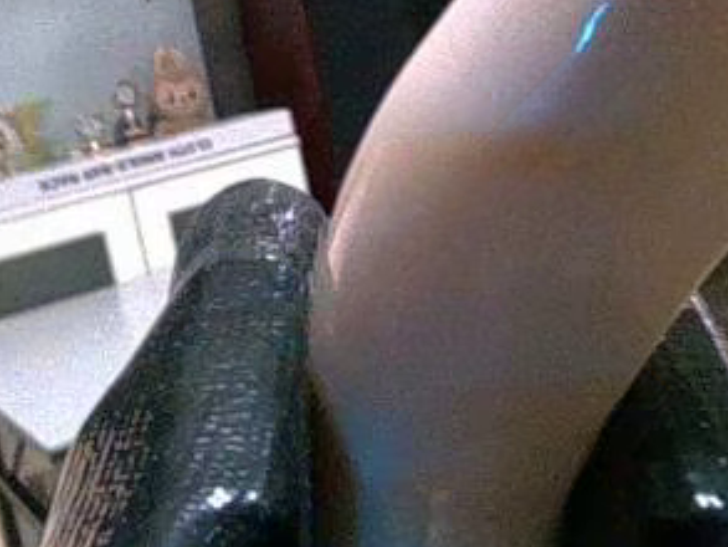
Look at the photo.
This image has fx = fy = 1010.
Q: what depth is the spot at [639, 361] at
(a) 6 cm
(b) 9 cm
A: a
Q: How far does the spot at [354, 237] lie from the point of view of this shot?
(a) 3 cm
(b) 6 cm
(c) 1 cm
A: b
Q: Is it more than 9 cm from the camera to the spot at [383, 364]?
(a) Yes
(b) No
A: b
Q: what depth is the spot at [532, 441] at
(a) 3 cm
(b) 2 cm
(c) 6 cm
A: c
